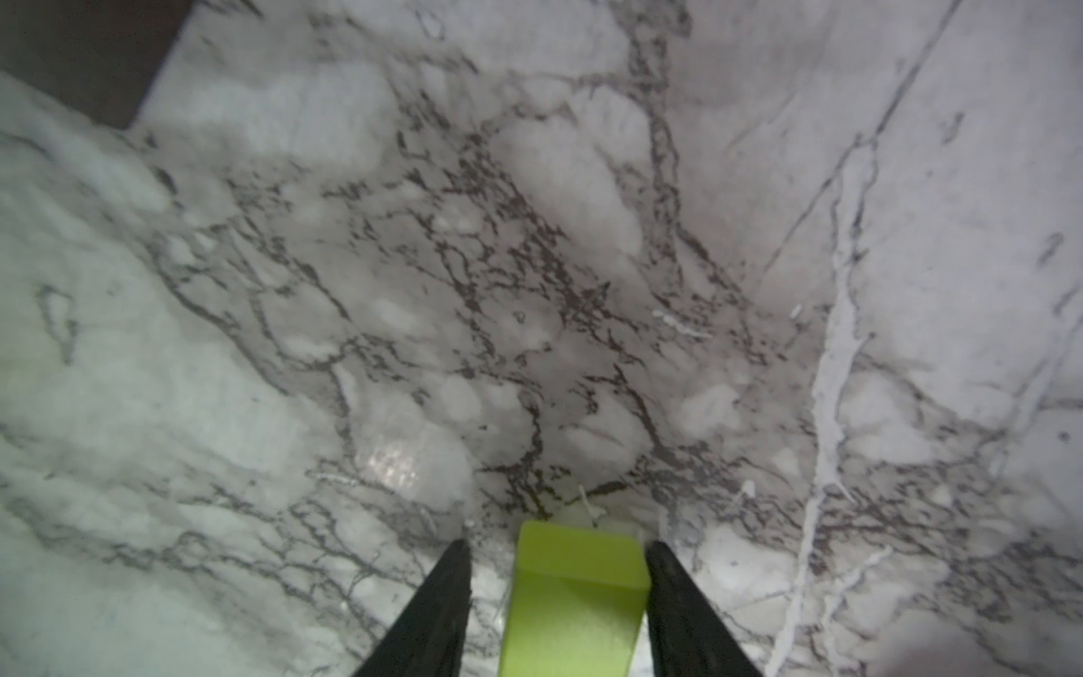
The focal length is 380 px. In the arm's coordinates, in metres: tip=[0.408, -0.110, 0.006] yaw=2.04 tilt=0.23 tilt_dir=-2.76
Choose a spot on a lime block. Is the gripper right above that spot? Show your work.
Lime block: pixel (574, 604)
Spot straight below the gripper: (554, 567)
Gap right in the image ≈ 0.004 m
Gap up in the image ≈ 0.004 m
Image right, in the arm's axes = (cos(yaw), sin(yaw)) = (cos(2.04), sin(2.04)) = (-0.452, 0.892)
Image up, in the arm's axes = (-sin(yaw), cos(yaw)) = (-0.892, -0.452)
Move = gap right × image right + gap up × image up = 0.004 × (-0.452, 0.892) + 0.004 × (-0.892, -0.452) = (-0.005, 0.002) m
Target = tip + move = (0.408, -0.110) + (-0.005, 0.002) = (0.403, -0.108) m
Distance to move = √((-0.005)² + 0.002²) = 0.005 m
Lined up (within 0.02 m)? 0.005 < 0.02, so yes
